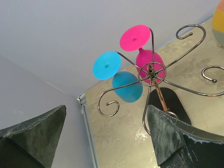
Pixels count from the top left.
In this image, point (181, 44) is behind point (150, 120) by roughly 50.2 cm.
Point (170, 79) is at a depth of 58.8 cm.
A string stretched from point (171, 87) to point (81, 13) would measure 45.2 cm.
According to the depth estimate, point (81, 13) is 47.2 cm from the camera.
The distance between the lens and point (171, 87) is 57.0 cm.
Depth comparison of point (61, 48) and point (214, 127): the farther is point (61, 48).
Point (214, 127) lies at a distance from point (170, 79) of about 23.6 cm.
